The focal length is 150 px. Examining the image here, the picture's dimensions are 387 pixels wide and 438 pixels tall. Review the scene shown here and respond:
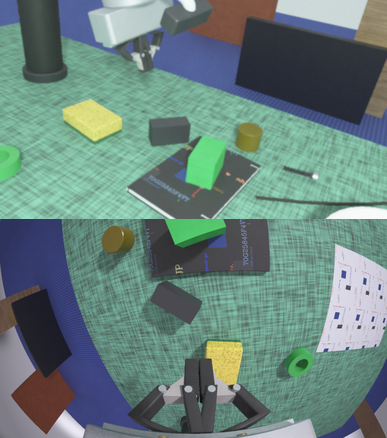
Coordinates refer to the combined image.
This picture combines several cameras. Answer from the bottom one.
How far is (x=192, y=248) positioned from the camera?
182 mm

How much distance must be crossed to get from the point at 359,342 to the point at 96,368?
198.4 centimetres

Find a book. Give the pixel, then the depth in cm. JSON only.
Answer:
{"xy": [211, 252], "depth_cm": 18.1}

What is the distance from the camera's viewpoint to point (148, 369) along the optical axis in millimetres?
304

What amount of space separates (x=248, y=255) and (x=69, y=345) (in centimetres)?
196.4

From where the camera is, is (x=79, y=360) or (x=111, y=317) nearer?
(x=111, y=317)

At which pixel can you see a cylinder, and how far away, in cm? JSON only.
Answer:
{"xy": [118, 240], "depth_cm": 16.4}

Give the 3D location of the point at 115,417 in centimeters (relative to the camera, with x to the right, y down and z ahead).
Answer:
(-129.8, 148.0, 193.1)

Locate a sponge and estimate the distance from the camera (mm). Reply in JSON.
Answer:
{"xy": [225, 358], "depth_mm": 227}

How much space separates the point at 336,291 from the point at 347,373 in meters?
0.261

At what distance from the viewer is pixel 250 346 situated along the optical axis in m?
0.243

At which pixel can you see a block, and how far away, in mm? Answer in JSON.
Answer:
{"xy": [176, 301], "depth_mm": 190}

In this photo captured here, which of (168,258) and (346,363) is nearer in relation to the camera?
(168,258)

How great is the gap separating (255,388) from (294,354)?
11.4cm

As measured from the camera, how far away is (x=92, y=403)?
189.2 cm

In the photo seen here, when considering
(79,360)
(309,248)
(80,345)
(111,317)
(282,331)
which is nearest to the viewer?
(309,248)

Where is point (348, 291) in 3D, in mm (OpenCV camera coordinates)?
(291, -69, 165)

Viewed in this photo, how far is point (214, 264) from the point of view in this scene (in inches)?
7.39

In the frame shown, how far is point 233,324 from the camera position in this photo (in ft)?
0.759

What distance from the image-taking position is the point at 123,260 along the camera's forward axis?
0.209m

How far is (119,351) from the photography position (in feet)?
0.967
